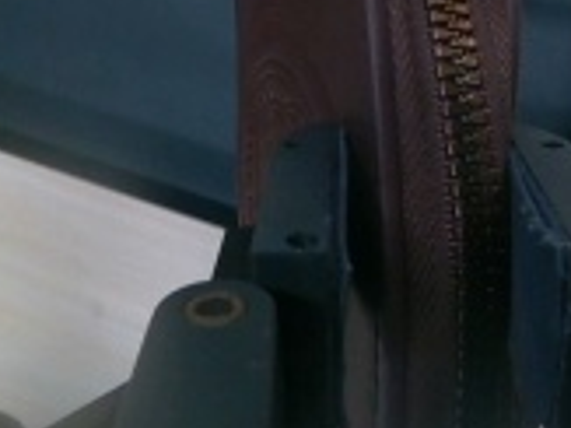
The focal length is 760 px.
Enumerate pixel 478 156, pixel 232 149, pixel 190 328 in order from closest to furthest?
pixel 190 328
pixel 478 156
pixel 232 149

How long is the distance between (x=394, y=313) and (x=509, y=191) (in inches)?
0.82

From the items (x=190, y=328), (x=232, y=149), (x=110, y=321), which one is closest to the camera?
(x=190, y=328)

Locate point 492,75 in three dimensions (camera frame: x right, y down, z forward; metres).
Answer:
(0.026, -0.017, 0.093)

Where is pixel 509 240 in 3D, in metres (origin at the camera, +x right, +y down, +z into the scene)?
(0.028, 0.003, 0.093)

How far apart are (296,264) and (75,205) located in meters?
0.224

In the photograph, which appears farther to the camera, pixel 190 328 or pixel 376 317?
pixel 376 317

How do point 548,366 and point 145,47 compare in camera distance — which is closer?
point 548,366

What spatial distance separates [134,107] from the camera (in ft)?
0.896

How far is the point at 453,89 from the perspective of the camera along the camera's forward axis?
92 mm

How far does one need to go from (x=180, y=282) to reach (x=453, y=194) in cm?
19.5

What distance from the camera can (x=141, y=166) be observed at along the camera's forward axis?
0.901 feet

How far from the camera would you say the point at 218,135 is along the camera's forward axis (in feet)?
0.869

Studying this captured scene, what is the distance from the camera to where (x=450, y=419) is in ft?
0.315

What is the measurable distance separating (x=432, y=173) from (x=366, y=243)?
13 millimetres

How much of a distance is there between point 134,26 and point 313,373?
216mm

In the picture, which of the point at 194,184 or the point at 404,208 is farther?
the point at 194,184

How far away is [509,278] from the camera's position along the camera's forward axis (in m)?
0.093

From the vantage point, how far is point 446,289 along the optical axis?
9.3cm

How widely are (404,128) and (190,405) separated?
0.152 ft

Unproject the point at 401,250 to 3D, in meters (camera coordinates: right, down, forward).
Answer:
(0.014, 0.004, 0.094)

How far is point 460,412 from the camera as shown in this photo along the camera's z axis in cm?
9.6

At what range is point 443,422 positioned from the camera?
96 mm
